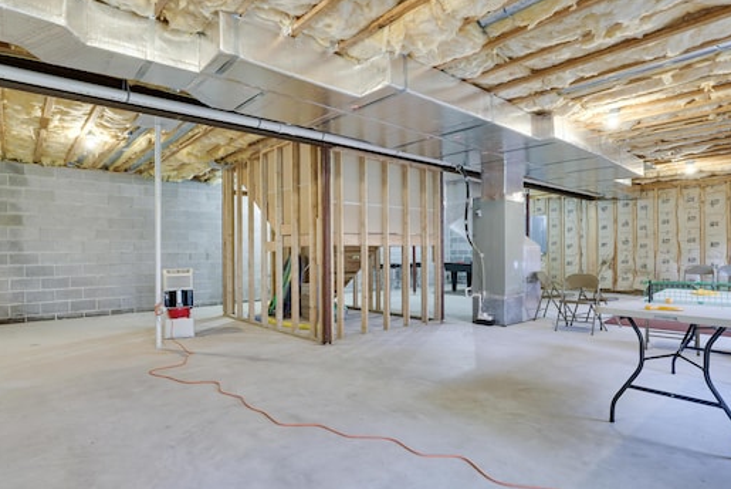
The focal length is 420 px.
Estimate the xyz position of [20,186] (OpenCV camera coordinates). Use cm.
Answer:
(-522, -87, 603)

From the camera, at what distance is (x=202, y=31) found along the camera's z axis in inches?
101

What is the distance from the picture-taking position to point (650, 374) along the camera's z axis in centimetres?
365

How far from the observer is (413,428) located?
2521 millimetres

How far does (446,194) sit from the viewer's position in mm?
9969

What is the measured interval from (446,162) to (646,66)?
2.65 m

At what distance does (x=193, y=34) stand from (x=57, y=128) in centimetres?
305

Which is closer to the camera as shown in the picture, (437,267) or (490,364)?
(490,364)

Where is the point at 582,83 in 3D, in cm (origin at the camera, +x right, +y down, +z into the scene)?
(183, -137, 374)

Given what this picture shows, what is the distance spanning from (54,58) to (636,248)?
410 inches

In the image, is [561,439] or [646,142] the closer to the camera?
[561,439]

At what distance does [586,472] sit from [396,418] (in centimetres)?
104

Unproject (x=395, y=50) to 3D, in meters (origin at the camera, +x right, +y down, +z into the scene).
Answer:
(0.19, -1.28, 2.83)

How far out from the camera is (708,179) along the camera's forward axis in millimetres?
8566

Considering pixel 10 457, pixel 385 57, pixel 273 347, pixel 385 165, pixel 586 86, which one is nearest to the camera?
pixel 10 457

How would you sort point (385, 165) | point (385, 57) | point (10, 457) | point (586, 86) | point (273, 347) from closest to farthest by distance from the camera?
point (10, 457), point (385, 57), point (586, 86), point (273, 347), point (385, 165)

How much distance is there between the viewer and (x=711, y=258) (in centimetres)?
863

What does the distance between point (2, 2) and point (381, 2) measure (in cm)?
186

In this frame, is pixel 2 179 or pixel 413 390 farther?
pixel 2 179

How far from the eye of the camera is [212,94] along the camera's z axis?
2.97 meters

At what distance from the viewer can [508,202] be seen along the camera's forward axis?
6.06 meters

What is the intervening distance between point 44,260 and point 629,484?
7.51 metres

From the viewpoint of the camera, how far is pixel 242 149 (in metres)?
5.83
